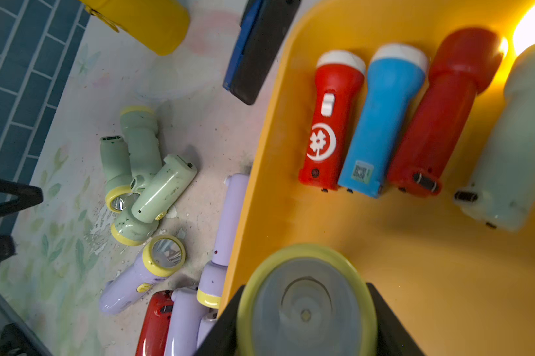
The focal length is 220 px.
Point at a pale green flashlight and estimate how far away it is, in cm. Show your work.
Position in the image: (135, 224)
Edge pixels: (120, 242), (186, 161)
Apparent span = sqrt((186 - 120)^2 + (242 - 161)^2) = 104 px
Real span: about 12.6 cm
Distance = focal length * real span / apparent span = 220 * 12.6 / 104 = 26.7 cm
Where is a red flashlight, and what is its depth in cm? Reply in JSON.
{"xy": [471, 53], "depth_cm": 16.1}
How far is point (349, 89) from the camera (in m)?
0.202
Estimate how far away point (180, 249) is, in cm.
28.0
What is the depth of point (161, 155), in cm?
34.3
